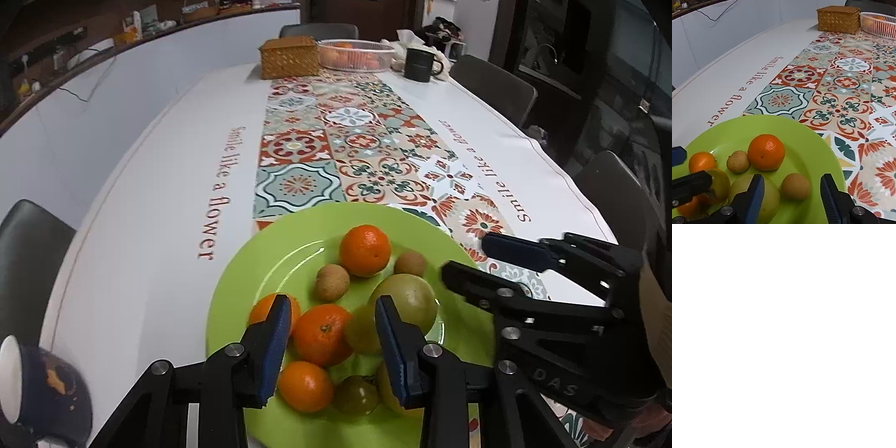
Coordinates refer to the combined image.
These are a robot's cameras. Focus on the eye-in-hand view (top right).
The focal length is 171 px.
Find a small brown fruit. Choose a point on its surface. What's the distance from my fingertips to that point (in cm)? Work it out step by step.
Where the fingertips would meet: pixel (793, 179), depth ≈ 12.9 cm
Small brown fruit: pixel (796, 186), depth ≈ 15.2 cm
Forward = object depth - fingertip depth = 15.2 - 12.9 = 2.3 cm
Right of the fingertips ≈ 0.2 cm
Down from the fingertips ≈ 1.4 cm
Total distance = √(forward² + right² + down²) = √(2.3² + 0.2² + 1.4²) = 2.7 cm
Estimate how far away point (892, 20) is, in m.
0.57
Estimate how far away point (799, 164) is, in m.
0.19
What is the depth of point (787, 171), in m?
0.19
